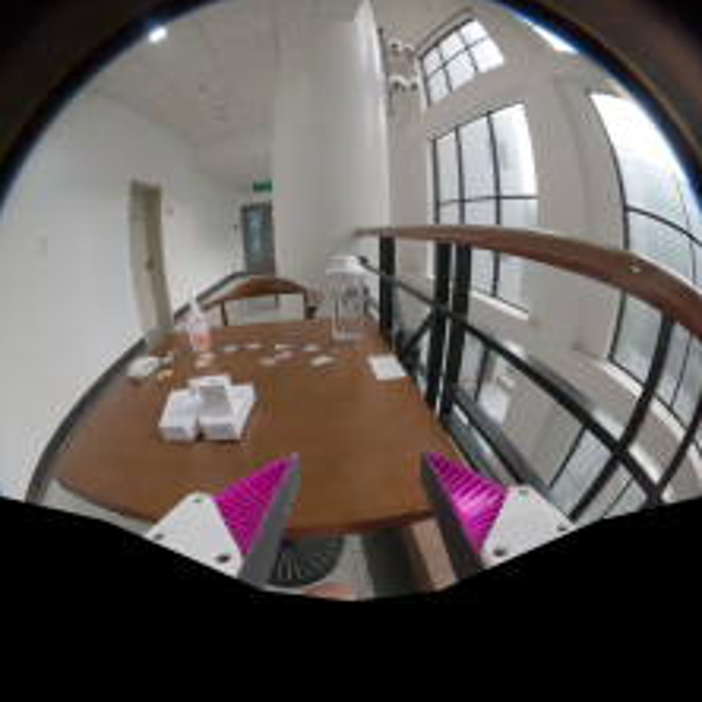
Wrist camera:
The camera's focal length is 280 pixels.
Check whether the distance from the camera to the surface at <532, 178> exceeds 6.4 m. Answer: No.
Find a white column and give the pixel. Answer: <327, 140>
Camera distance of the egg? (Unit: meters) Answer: Egg not visible.
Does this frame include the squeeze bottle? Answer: Yes.
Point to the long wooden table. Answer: <314, 441>
